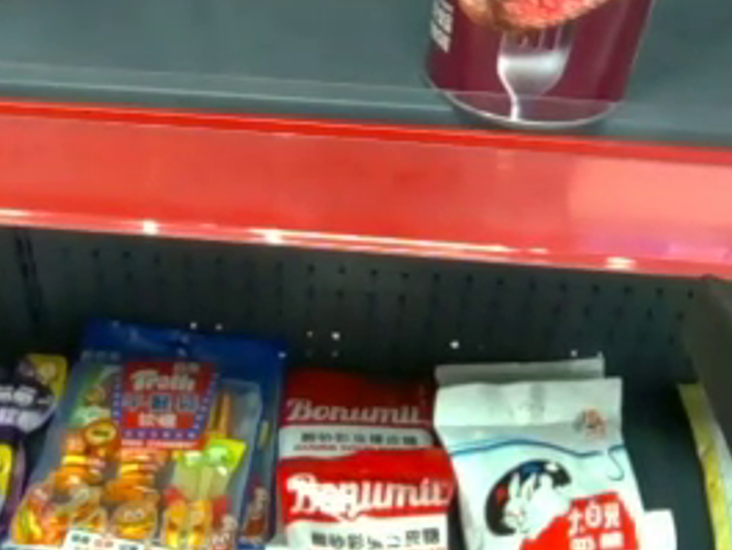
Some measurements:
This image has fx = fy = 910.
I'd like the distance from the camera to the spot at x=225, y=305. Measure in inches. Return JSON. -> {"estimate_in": 28.4}
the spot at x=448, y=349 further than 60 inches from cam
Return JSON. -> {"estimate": false}
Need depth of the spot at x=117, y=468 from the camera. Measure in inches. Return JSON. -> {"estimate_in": 24.5}
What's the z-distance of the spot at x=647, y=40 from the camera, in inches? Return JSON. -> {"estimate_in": 13.2}
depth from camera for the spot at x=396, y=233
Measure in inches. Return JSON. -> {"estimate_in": 11.5}
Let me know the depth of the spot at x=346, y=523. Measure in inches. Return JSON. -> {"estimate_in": 23.7}
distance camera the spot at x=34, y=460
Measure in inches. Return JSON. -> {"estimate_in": 25.7}
